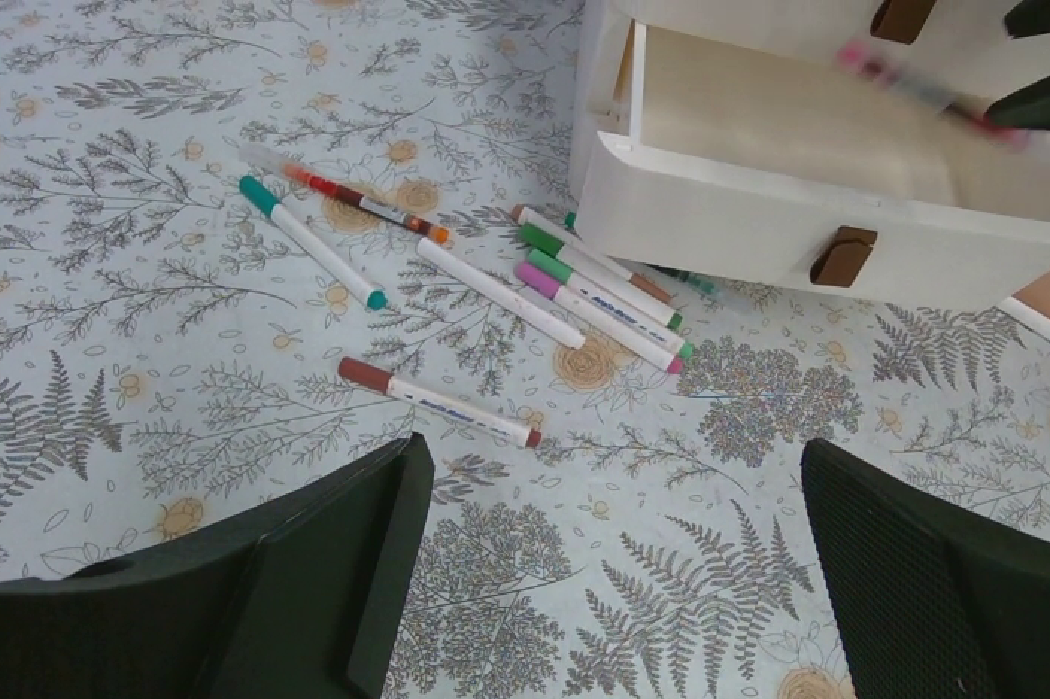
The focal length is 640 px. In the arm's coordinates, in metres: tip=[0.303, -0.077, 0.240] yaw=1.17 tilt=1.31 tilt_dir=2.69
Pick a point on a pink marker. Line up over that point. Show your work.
Pink marker: at (533, 276)
Where the gripper would land: (533, 570)
Gap right in the picture ≈ -0.013 m
Gap up in the picture ≈ 0.181 m
Picture right, in the arm's axes = (cos(yaw), sin(yaw)) = (cos(1.17), sin(1.17)) = (0.390, 0.921)
Picture up, in the arm's axes = (-sin(yaw), cos(yaw)) = (-0.921, 0.390)
Move = gap right * picture right + gap up * picture up = -0.013 * (0.390, 0.921) + 0.181 * (-0.921, 0.390) = (-0.172, 0.059) m
Goal = tip + move = (0.303, -0.077) + (-0.172, 0.059) = (0.131, -0.018) m
Length of the move = sqrt((-0.172)^2 + 0.059^2) = 0.182 m
Already lined up (within 0.02 m)? 0.182 >= 0.02, so no
